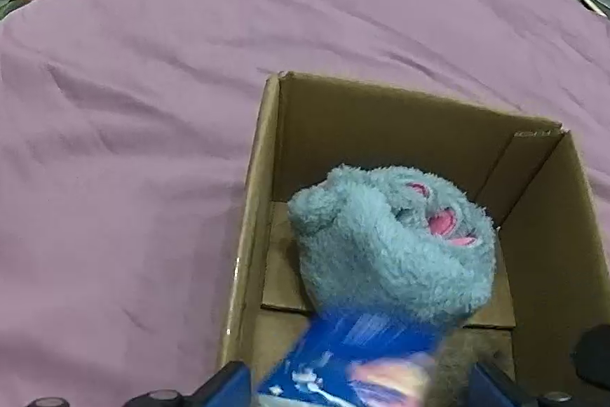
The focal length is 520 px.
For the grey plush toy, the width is 9.8 centimeters.
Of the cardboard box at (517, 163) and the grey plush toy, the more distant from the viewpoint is the cardboard box.
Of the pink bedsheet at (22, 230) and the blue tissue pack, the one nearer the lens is the blue tissue pack.
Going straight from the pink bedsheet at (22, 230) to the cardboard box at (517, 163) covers 28.2 centimeters.
